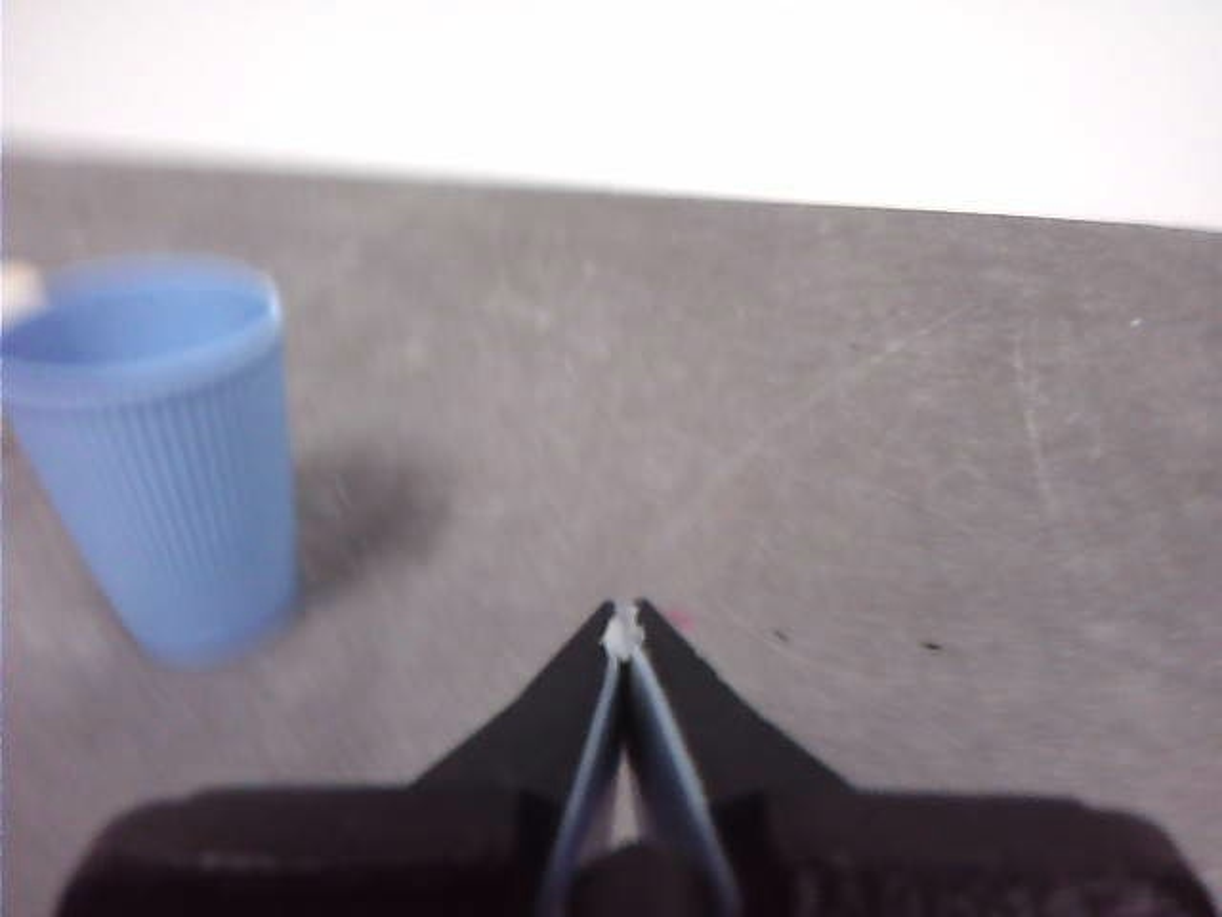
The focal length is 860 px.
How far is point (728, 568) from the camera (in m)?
0.331
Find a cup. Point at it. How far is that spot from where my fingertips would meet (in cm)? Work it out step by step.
Where the fingertips would meet: pixel (625, 621), depth ≈ 13.4 cm
Cup: pixel (159, 461), depth ≈ 23.6 cm
Forward = object depth - fingertip depth = 23.6 - 13.4 = 10.2 cm
Right of the fingertips ≈ -12.7 cm
Down from the fingertips ≈ -2.4 cm
Total distance = sqrt(forward^2 + right^2 + down^2) = sqrt(10.2^2 + (-12.7)^2 + (-2.4)^2) = 16.5 cm
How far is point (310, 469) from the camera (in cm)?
37.9
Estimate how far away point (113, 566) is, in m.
0.260
